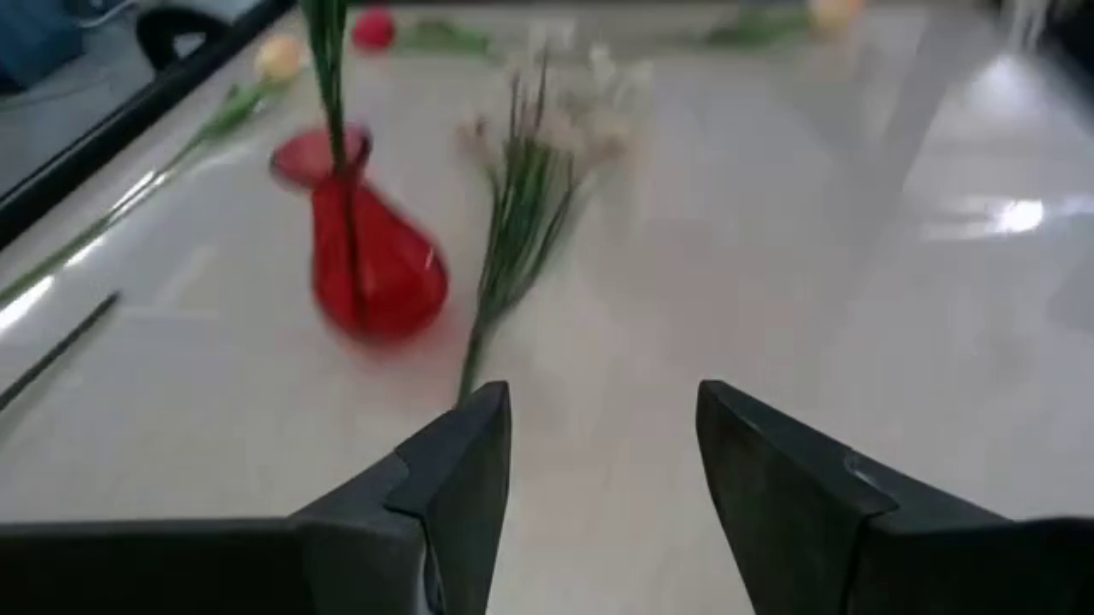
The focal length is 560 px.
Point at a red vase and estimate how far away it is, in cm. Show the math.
Location: (378, 265)
Opposite edges: (313, 218), (428, 323)
Span in pixels = √((428 - 313)² + (323 - 218)²) = 156 px
Actual span ≈ 7.2 cm
Depth = focal length · actual span / span in pixels = 560 · 7.2 / 156 = 25.8 cm
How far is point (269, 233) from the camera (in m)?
0.365
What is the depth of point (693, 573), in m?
0.205
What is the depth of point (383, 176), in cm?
39.5
